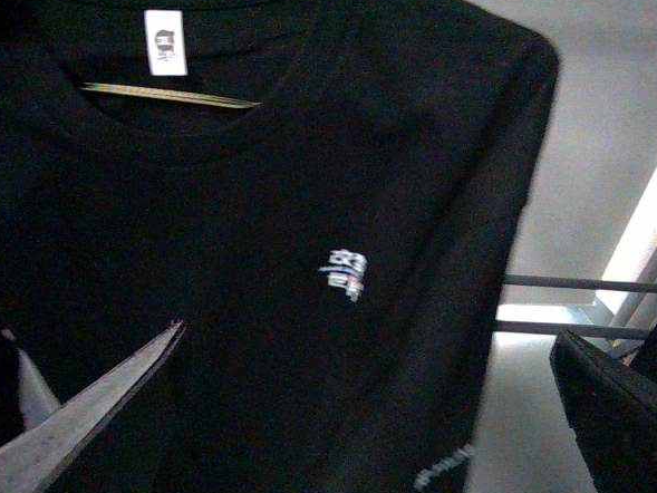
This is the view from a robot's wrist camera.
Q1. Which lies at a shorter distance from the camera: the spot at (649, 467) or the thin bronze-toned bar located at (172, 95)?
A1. the spot at (649, 467)

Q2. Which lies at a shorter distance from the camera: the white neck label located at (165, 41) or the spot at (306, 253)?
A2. the white neck label located at (165, 41)

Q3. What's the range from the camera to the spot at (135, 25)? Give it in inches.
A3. 8.5 in

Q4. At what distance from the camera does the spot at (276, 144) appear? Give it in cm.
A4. 23.4 cm

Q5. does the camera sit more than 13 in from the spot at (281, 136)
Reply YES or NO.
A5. NO

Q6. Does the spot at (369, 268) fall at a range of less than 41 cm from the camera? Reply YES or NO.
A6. YES

